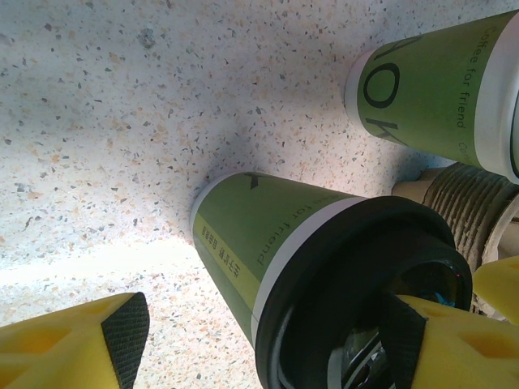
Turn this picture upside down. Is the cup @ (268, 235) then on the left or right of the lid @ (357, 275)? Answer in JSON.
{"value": "right"}
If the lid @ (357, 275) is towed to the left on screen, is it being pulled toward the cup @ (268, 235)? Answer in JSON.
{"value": "yes"}
